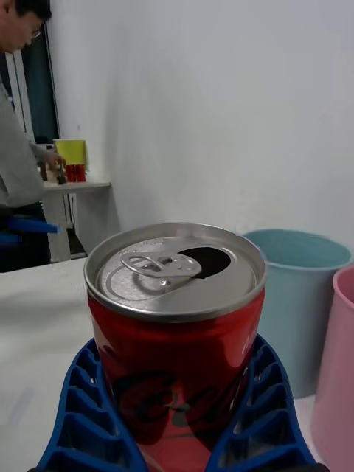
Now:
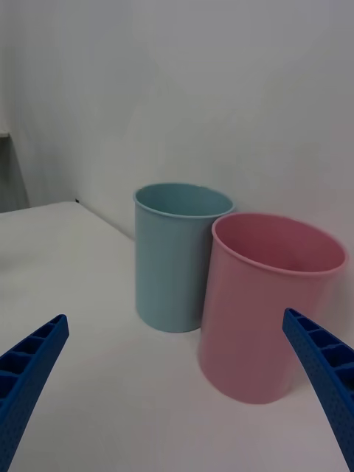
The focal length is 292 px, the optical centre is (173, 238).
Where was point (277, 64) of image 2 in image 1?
out of view
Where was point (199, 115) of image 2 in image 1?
[305, 158]
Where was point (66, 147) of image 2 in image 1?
[161, 193]
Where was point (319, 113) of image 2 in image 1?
out of view
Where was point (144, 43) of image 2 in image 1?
[244, 94]
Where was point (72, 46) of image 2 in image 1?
[172, 104]
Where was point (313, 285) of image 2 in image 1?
out of view
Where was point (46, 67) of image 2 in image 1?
[147, 124]
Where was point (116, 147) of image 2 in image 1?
[211, 193]
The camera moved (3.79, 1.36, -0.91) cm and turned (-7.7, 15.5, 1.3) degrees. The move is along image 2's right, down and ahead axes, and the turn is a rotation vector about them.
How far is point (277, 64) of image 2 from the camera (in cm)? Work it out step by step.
Same point in image 1: out of view, so can't triangulate
Depth by eye ≈ 40.2 cm
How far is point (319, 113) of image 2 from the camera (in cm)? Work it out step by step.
Same point in image 1: out of view, so can't triangulate
Depth by eye ≈ 37.8 cm
